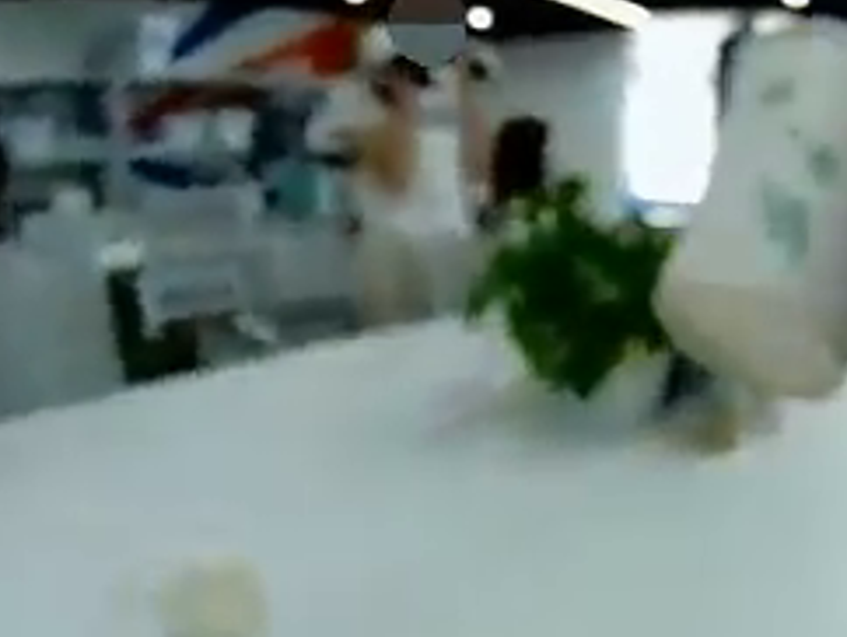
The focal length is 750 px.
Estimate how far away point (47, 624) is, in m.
0.537
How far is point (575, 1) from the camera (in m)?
5.247
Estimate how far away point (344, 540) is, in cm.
69.6
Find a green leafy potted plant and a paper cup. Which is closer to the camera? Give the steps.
Green leafy potted plant: at (568, 274), depth ≈ 85.6 cm
Paper cup: at (778, 271), depth ≈ 15.2 cm
Compare the depths: 15.2 < 85.6
Closer: paper cup
